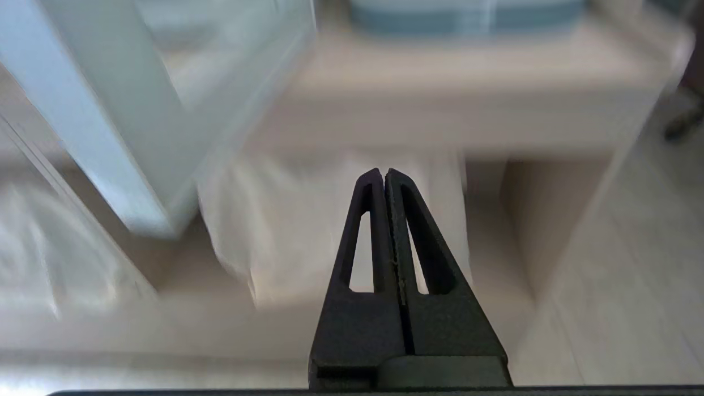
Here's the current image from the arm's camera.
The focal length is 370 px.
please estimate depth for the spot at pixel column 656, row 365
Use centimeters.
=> 105.5 centimeters
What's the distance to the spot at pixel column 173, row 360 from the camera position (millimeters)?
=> 1122 millimeters
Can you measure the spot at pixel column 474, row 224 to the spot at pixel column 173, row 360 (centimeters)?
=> 97.7 centimeters
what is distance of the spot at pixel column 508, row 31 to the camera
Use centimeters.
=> 46.8 centimeters
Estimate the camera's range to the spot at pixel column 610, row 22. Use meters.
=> 0.476 meters
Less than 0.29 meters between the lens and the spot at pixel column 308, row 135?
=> No
